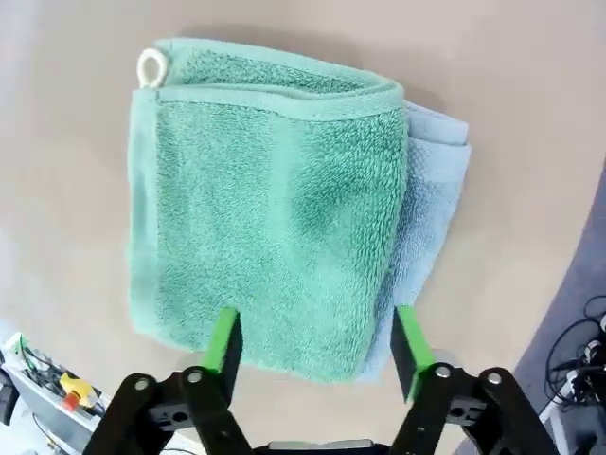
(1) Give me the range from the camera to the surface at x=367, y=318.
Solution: 7.5 inches
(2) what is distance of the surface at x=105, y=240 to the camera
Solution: 11.2 inches
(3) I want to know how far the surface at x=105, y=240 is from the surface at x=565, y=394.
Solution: 66.2 inches
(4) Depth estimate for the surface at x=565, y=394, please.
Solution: 41.9 inches
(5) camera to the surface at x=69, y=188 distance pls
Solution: 10.9 inches
